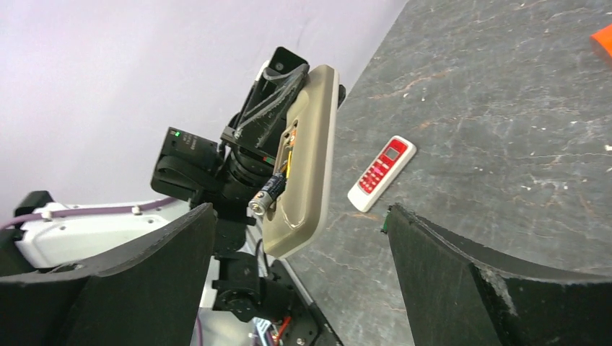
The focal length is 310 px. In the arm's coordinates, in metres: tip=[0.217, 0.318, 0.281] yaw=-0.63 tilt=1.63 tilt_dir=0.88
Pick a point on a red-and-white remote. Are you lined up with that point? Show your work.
Red-and-white remote: pixel (398, 151)
Where the gripper would land if lowered vertically: (301, 209)
Gap right in the image ≈ -0.052 m (measured parallel to the ground, though from here the point appears right of the landing spot)
Gap up in the image ≈ 0.272 m
Image right, in the arm's axes = (cos(yaw), sin(yaw)) = (cos(-0.63), sin(-0.63)) = (0.808, -0.589)
Image up, in the arm's axes = (-sin(yaw), cos(yaw)) = (0.589, 0.808)
Move = gap right · image right + gap up · image up = -0.052 · (0.808, -0.589) + 0.272 · (0.589, 0.808) = (0.118, 0.250) m
Target = tip + move = (0.217, 0.318) + (0.118, 0.250) = (0.335, 0.568) m
Length of the move = √(0.118² + 0.250²) = 0.276 m
Lined up (within 0.02 m)? 0.276 ≥ 0.02, so no
